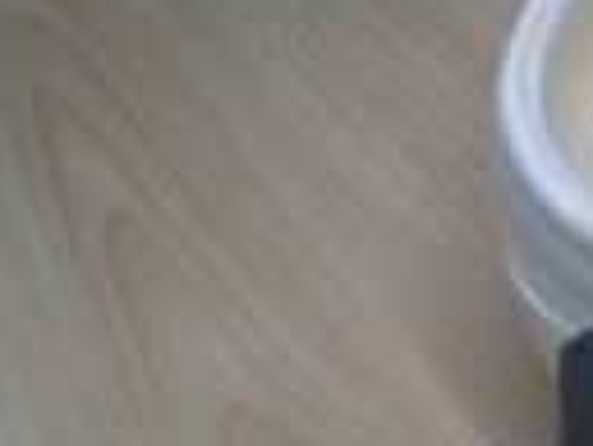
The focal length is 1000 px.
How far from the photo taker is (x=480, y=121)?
0.654ft

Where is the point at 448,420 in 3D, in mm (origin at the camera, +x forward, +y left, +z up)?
(159, -24, -32)

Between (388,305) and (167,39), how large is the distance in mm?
103

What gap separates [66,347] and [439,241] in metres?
0.072

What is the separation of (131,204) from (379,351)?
0.071m

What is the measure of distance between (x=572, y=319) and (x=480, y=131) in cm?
8.7

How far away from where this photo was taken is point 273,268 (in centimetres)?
19.5

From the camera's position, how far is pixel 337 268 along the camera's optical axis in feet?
0.620

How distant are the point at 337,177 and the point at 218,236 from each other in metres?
0.026

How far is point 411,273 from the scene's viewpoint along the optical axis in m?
0.182

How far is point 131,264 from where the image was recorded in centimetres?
21.0

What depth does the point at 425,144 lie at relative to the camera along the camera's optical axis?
201 millimetres

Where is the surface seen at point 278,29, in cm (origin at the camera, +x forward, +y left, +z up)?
(24.1, 0.3, 4.3)

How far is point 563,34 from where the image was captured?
13.4cm

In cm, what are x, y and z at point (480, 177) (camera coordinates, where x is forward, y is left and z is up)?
(19.1, -3.5, 0.9)

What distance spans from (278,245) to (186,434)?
0.133 ft

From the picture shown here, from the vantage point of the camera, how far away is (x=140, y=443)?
0.593 ft

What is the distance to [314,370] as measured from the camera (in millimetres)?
176
